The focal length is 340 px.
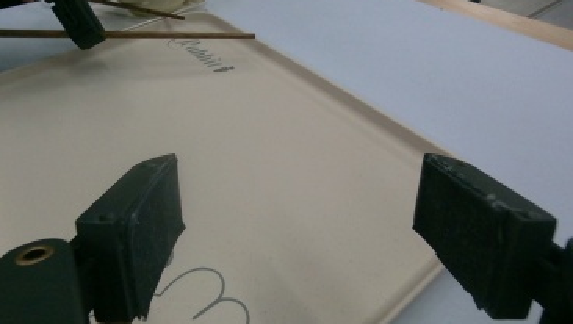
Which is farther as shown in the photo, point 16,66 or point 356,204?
point 16,66

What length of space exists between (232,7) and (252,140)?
273 mm

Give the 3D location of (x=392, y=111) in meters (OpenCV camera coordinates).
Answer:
(0.086, -0.041, 0.278)

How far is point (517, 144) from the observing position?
0.811ft

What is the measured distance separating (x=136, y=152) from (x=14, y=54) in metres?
0.26

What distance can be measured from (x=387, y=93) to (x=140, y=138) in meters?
0.21

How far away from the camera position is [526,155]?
23.9 centimetres

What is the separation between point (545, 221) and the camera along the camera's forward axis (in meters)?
0.07

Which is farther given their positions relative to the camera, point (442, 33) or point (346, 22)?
point (346, 22)

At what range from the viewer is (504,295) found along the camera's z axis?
7.4 centimetres

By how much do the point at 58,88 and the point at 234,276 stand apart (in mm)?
267

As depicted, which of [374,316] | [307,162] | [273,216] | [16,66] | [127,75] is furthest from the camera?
[16,66]

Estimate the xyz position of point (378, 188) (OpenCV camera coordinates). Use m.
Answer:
(0.059, 0.017, 0.220)

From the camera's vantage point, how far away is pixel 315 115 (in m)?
0.28

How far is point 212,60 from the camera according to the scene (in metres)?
0.34

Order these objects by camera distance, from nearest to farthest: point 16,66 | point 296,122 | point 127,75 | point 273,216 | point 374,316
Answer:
point 374,316
point 273,216
point 296,122
point 127,75
point 16,66

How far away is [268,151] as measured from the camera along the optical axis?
24.8cm

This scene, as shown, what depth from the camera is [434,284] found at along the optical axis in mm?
177

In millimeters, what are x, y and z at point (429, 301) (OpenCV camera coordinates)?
(71, 70, 170)

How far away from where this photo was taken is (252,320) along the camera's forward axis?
6.48 inches

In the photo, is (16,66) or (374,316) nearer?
(374,316)

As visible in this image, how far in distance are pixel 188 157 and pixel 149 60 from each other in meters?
0.16

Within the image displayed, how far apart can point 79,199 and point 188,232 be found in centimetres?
8.5
